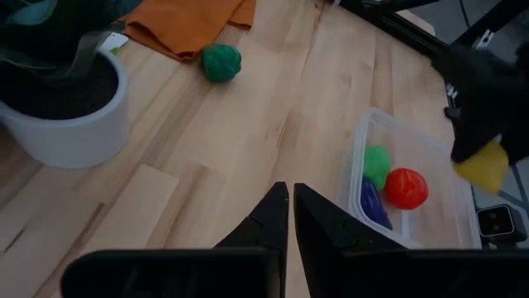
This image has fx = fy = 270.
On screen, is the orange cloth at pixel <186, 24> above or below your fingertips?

above

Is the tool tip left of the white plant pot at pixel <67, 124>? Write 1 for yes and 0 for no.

0

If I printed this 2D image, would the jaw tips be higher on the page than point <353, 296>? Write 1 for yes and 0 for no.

1

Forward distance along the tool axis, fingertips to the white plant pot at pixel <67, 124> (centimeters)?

9.3

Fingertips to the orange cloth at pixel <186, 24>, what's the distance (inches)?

14.3

